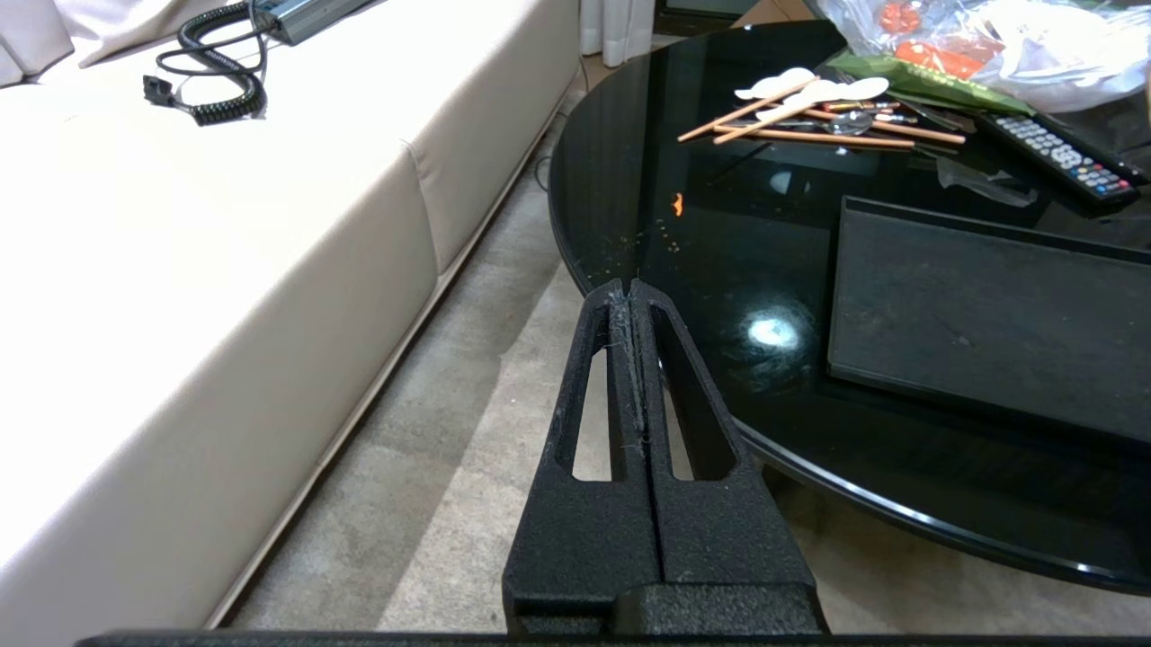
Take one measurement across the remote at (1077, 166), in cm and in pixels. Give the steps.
Physical size ≈ 18.6 cm
Edges: (983, 115), (1134, 197)
Size in the image = √((1134 − 983)² + (197 − 115)²) = 172 px
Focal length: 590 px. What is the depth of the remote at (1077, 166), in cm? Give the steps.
Distance from the camera = focal length × physical size ÷ size in the image = 590 × 18.6 ÷ 172 = 63.8 cm
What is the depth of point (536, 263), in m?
1.29
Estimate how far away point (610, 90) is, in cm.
85.3
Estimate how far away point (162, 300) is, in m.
0.61
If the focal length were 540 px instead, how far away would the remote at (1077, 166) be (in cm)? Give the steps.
Distance from the camera = focal length × physical size ÷ size in the image = 540 × 18.6 ÷ 172 = 58.4 cm
